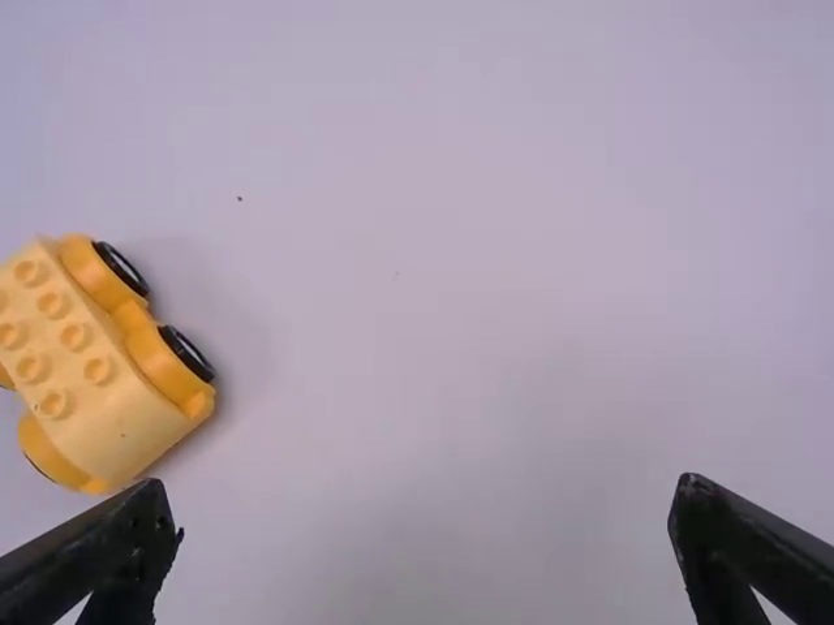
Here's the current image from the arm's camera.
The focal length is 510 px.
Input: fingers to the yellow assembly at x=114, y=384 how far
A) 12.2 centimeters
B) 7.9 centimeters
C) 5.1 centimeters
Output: A)
